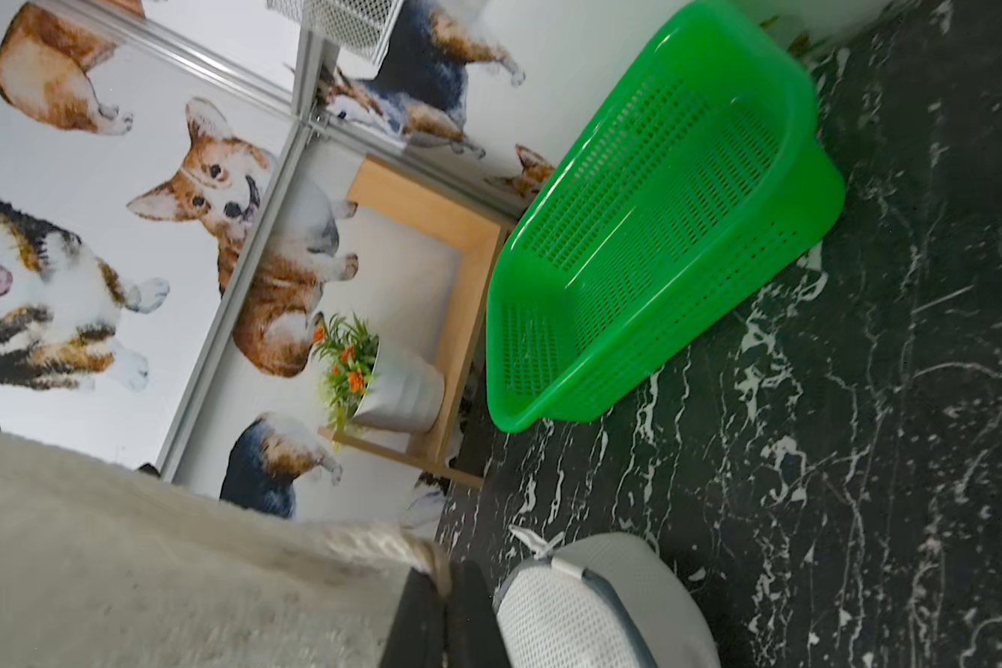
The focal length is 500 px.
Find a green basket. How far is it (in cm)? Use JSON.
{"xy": [694, 191], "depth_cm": 50.5}
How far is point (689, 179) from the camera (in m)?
0.52
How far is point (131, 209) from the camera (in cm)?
76.0
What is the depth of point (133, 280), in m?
0.75
